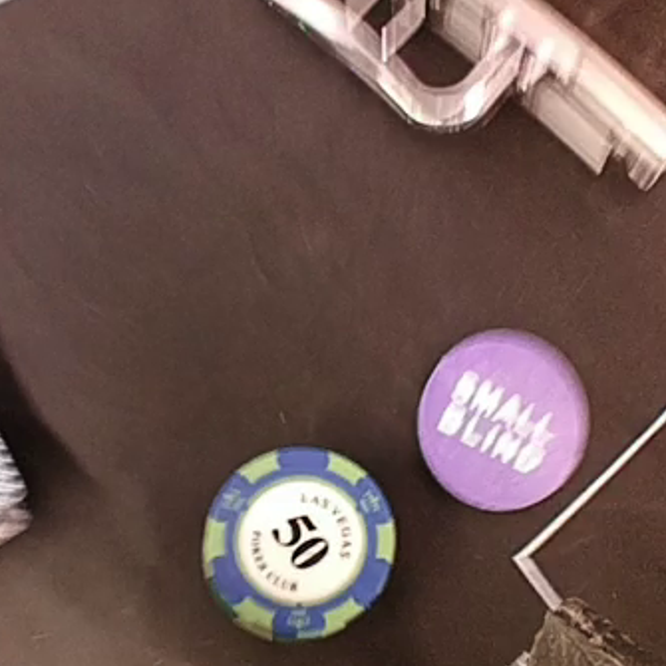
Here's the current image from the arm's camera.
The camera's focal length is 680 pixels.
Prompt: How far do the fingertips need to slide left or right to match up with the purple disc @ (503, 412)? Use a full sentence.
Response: The lateral shift required before the jaws line up with the purple disc @ (503, 412) is 6.8 centimetres to the right.

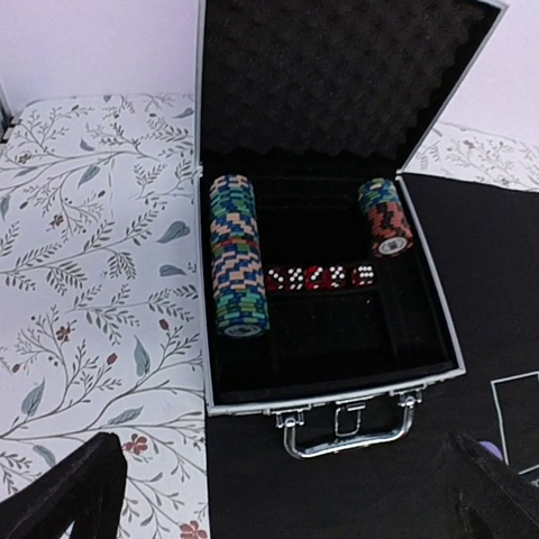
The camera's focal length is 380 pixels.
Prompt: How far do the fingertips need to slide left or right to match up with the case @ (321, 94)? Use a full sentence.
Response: The lateral shift required before the jaws line up with the case @ (321, 94) is 3.2 centimetres to the right.

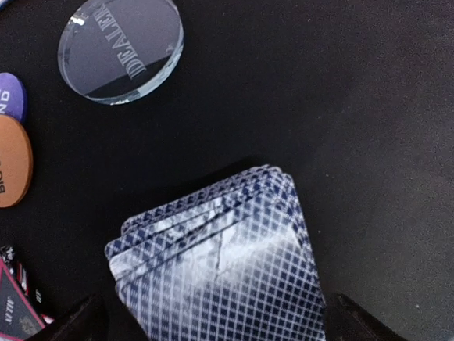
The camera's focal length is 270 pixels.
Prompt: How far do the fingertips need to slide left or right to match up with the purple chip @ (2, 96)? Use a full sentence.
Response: The lateral shift required before the jaws line up with the purple chip @ (2, 96) is 11.6 centimetres to the left.

